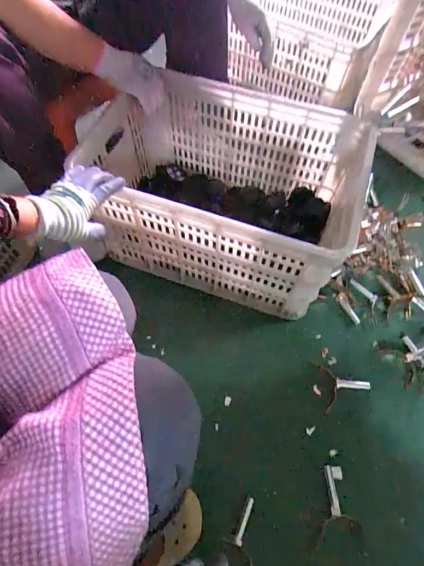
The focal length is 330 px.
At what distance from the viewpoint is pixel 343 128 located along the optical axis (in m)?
0.751

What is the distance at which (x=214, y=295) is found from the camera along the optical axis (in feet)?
2.648

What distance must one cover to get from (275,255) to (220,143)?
470mm

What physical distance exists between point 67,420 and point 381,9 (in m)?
1.657

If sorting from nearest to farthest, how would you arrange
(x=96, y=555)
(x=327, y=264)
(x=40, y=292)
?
(x=96, y=555), (x=40, y=292), (x=327, y=264)

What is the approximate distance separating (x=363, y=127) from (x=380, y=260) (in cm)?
31.6

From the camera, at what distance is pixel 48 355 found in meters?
0.313

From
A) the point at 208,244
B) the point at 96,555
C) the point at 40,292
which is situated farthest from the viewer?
the point at 208,244

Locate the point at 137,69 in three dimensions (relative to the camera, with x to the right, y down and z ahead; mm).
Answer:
(-181, -519, 801)

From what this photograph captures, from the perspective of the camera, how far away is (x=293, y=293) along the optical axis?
27.22 inches

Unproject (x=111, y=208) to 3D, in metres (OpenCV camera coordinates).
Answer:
(-0.207, -0.152, 0.676)

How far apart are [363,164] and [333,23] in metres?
0.960

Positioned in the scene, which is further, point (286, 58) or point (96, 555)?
point (286, 58)

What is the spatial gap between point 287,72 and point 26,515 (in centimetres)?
123.1

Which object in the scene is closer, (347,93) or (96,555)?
(96,555)

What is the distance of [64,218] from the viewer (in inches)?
20.73

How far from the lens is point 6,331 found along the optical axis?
313 millimetres

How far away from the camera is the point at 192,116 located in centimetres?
91.1

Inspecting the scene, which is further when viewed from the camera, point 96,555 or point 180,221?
point 180,221

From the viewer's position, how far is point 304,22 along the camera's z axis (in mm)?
1565

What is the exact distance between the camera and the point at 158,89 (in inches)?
33.60

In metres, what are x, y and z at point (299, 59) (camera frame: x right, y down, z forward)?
(0.271, -0.691, 1.020)

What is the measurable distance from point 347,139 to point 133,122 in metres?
0.593
